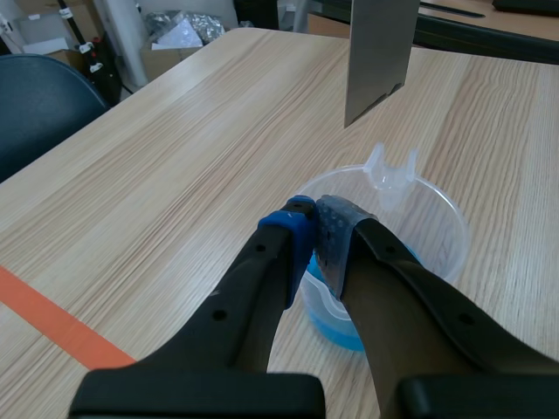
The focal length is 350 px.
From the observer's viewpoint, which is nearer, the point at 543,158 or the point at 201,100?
the point at 543,158

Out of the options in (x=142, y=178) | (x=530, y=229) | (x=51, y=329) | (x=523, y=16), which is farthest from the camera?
(x=523, y=16)

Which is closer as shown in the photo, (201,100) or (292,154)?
(292,154)

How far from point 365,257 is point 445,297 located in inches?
1.07

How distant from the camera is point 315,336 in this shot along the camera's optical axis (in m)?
0.227

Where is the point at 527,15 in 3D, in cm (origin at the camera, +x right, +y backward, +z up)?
(37.0, -51.3, 30.3)

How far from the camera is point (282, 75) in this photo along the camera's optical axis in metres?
0.484

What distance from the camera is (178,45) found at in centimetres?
214.3

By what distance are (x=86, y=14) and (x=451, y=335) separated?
2.807 m

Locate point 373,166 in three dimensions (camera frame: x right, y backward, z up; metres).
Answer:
(0.055, -0.209, 0.030)

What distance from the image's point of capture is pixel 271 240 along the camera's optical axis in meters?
0.096

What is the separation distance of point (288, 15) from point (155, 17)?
99.6cm

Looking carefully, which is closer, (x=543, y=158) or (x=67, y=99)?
(x=543, y=158)

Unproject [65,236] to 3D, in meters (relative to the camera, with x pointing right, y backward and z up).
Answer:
(-0.198, -0.309, -0.019)

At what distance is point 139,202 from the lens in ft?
1.088

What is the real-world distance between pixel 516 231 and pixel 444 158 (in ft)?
0.324

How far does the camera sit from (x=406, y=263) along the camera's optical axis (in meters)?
0.085

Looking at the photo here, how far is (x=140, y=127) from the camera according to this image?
0.422m

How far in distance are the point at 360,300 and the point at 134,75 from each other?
8.673 ft

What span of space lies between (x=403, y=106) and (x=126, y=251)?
33.8 cm

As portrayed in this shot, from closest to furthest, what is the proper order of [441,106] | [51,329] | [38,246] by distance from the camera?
[51,329] → [38,246] → [441,106]

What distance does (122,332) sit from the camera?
24.1 cm

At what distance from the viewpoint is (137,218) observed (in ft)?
1.039
